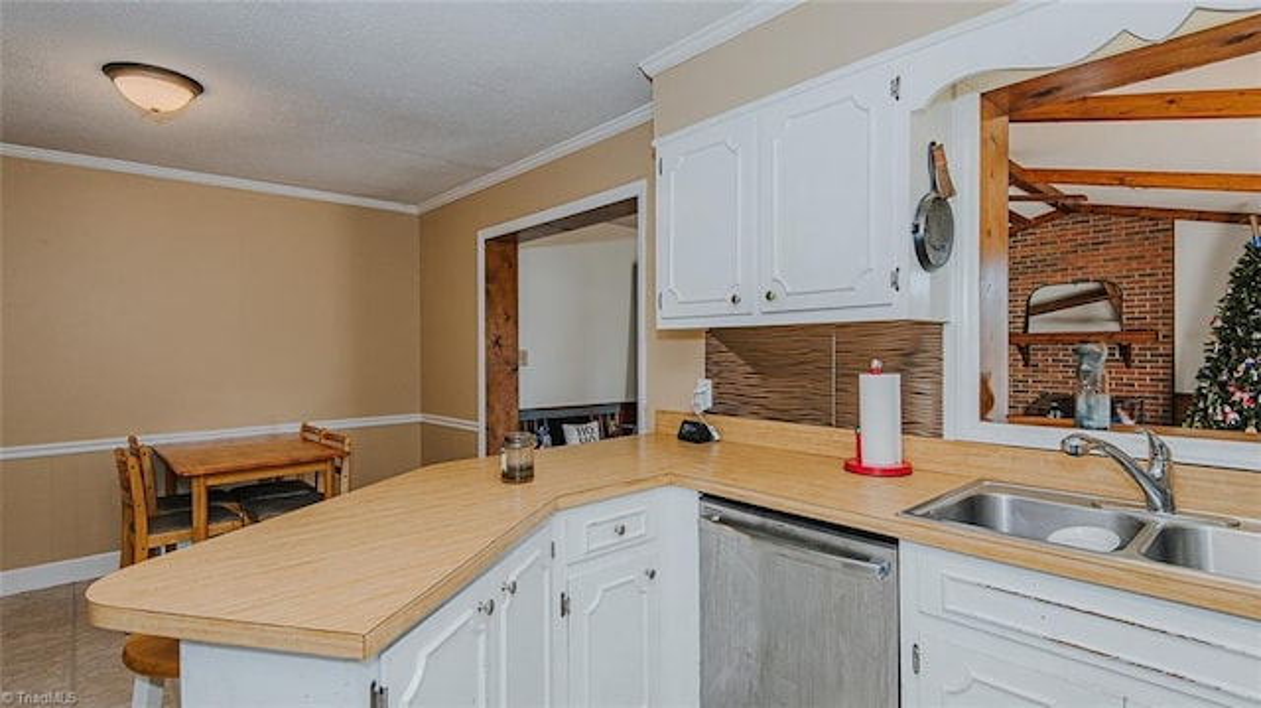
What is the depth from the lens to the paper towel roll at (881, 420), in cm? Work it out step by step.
Opposite edges: (879, 373), (881, 468)
Actual size across the line of sight: about 28.4 cm
Size in pixels = sqrt((881 - 879)^2 + (468 - 373)^2) = 95 px
Focal length: about 630 px
Depth = focal length * actual size / size in pixels = 630 * 28.4 / 95 = 188.3 cm
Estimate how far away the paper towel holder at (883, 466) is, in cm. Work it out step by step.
Opposite edges: (843, 466), (912, 466)
Actual size across the line of sight: about 20.5 cm
Size in pixels = 912 - 843 = 69 px
Depth = focal length * actual size / size in pixels = 630 * 20.5 / 69 = 187.2 cm
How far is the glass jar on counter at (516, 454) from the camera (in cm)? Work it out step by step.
Opposite edges: (518, 431), (518, 483)
Actual size across the line of sight: about 15.3 cm
Size in pixels = 483 - 431 = 52 px
Depth = focal length * actual size / size in pixels = 630 * 15.3 / 52 = 185.4 cm
